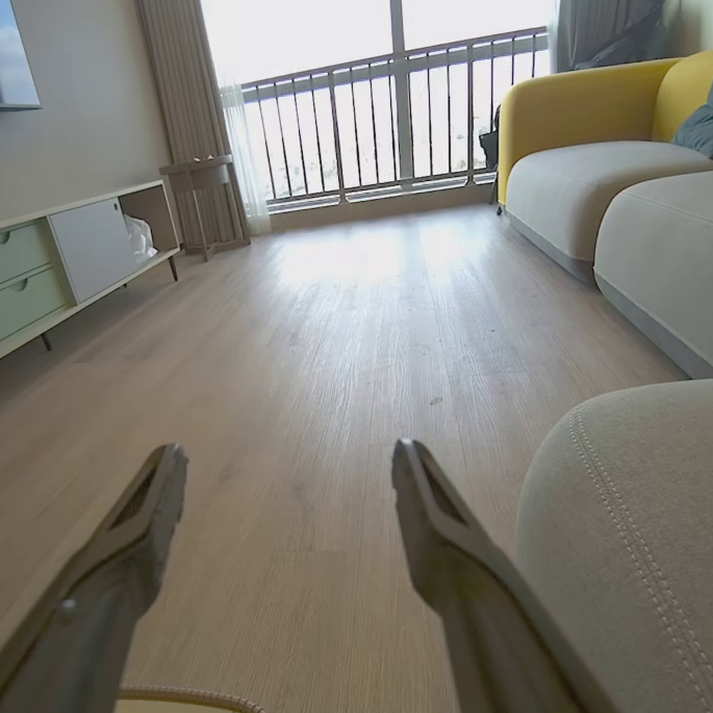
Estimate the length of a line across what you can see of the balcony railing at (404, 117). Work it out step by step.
Actual size: about 77.0 cm
Endpoints: (393, 55), (417, 187)
Size in the image = sqrt((417 - 393)^2 + (187 - 55)^2) = 134 px
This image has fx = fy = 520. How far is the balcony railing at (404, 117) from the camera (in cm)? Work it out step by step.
Distance = focal length * actual size / size in the image = 520 * 77.0 / 134 = 298.8 cm
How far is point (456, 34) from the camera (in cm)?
288.4
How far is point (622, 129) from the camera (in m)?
2.050
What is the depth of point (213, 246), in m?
3.147
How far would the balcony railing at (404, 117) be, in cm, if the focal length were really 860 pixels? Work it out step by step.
Distance = focal length * actual size / size in the image = 860 * 77.0 / 134 = 494.2 cm
